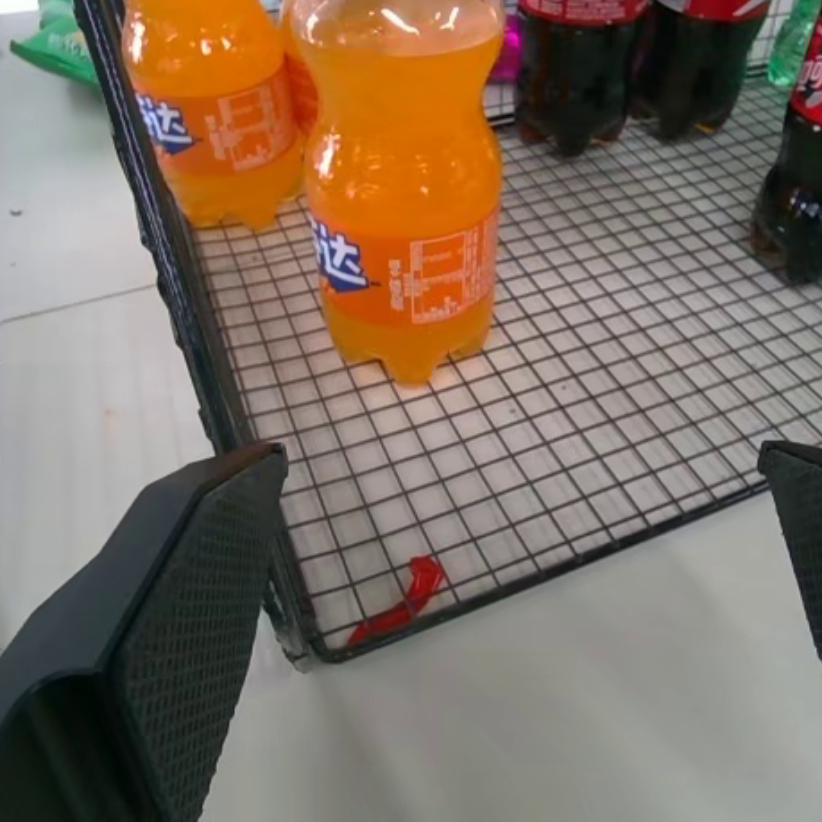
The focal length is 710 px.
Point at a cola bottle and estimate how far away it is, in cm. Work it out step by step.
Pixel: (581, 8)
Endpoints: (522, 57), (631, 59)
Span in the image = √((631 − 522)² + (59 − 57)²) = 109 px
True span ≈ 5.1 cm
Depth = focal length × true span / span in the image = 710 × 5.1 / 109 = 33.2 cm
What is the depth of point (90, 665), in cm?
5.7
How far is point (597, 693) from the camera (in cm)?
17.9
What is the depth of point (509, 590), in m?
0.199
